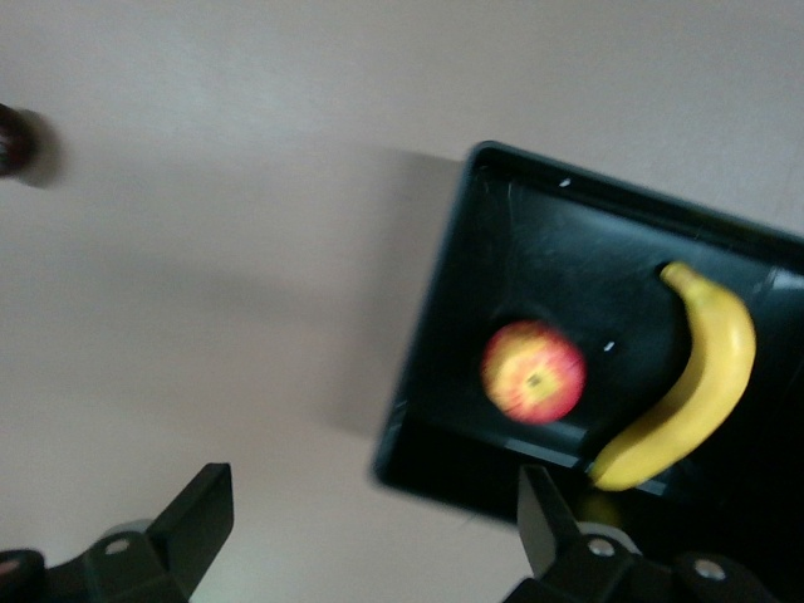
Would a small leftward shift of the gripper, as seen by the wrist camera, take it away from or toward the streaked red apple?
Away from.
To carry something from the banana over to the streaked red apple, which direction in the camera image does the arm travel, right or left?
Left.
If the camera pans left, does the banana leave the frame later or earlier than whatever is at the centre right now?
Earlier.
